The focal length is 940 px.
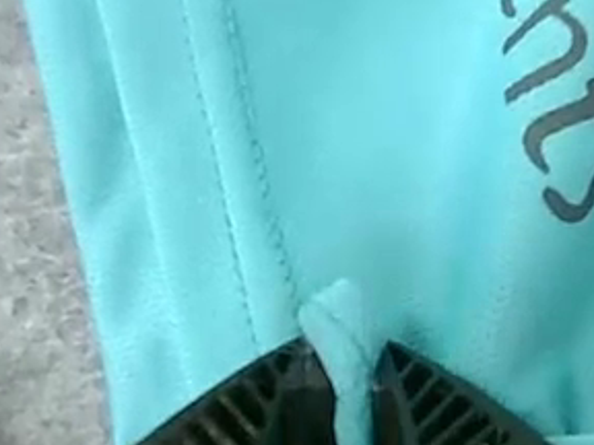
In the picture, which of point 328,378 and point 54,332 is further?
point 54,332

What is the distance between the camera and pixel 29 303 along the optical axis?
0.143 meters

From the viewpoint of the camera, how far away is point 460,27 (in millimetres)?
132

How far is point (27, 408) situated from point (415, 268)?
0.060m

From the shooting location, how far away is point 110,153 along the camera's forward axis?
136mm

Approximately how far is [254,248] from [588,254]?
4.6 cm

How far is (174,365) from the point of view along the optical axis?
0.434ft

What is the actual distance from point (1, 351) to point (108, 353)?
0.017 m

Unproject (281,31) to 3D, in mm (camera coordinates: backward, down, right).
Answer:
(-134, -27, -2)

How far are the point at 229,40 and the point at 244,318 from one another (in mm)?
39

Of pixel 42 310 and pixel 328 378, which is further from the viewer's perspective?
pixel 42 310

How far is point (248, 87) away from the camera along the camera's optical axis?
0.440 feet

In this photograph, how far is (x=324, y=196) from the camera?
13.3 cm

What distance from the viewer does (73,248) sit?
143 mm

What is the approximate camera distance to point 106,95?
137mm

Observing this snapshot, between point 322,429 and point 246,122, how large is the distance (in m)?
0.044

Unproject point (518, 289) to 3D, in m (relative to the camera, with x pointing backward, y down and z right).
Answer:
(-0.123, 0.009, 0.030)

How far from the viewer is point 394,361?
123mm

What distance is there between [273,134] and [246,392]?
0.124 ft

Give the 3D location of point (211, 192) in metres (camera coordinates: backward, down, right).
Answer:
(-0.133, -0.004, -0.012)
